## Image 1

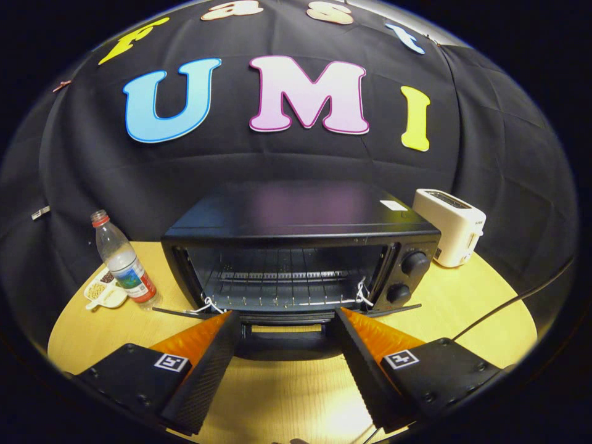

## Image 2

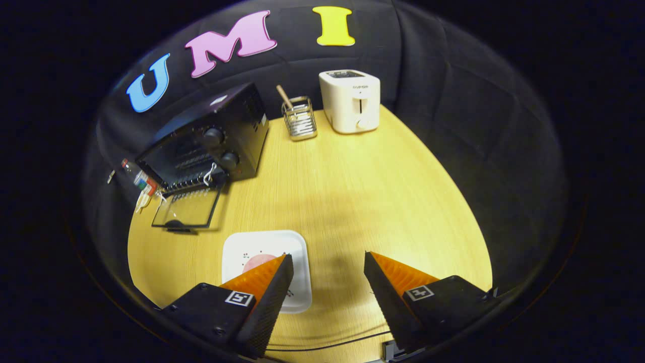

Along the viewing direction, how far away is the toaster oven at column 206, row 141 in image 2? about 220 millimeters
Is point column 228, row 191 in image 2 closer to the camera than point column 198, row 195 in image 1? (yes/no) yes
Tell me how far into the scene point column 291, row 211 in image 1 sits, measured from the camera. about 239 millimeters
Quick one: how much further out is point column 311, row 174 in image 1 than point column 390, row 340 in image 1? about 509 millimeters
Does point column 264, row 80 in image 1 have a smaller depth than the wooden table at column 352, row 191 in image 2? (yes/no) no
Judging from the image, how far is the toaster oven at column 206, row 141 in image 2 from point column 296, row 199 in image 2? about 214 millimeters
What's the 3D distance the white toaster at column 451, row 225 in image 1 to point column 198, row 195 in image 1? about 715 millimeters
